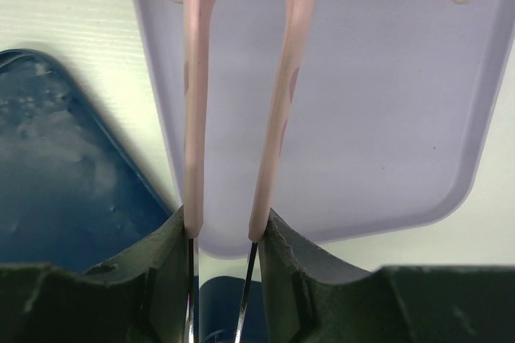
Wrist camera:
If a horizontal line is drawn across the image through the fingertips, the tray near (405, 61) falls above it.
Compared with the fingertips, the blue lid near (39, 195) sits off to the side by 0.13 m left.
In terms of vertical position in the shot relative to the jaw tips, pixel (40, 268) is further down.
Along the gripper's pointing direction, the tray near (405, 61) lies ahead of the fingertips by 0.10 m.
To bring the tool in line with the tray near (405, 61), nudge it right.
